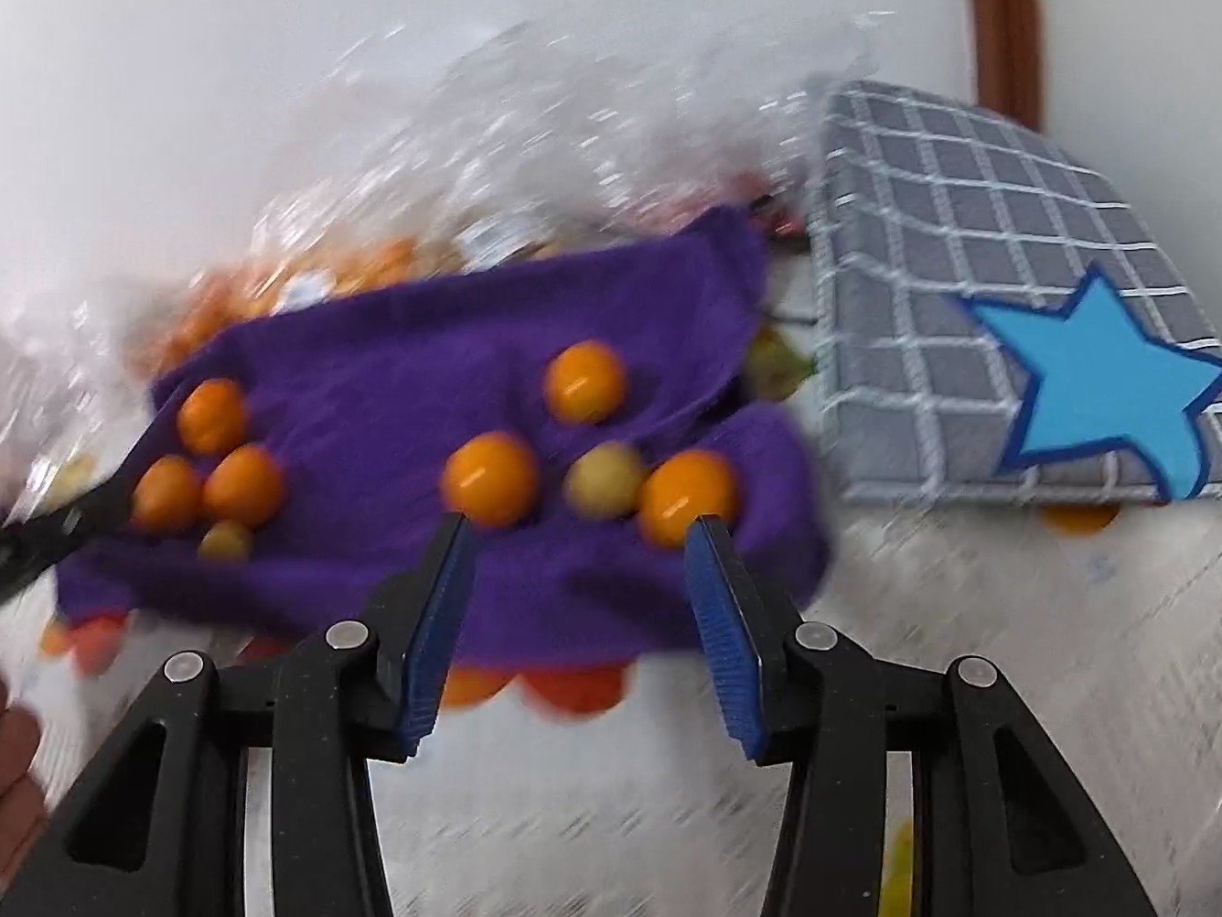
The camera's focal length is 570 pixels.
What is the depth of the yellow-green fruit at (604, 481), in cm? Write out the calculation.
Actual size ≈ 2.8 cm
Opposite edges: (592, 518), (617, 442)
Size in the image = √((617 - 592)² + (518 - 442)²) = 80 px
Distance = focal length · actual size / size in the image = 570 · 2.8 / 80 = 19.9 cm
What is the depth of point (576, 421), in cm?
23.8
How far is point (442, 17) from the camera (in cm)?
38.1
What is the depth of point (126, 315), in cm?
35.7
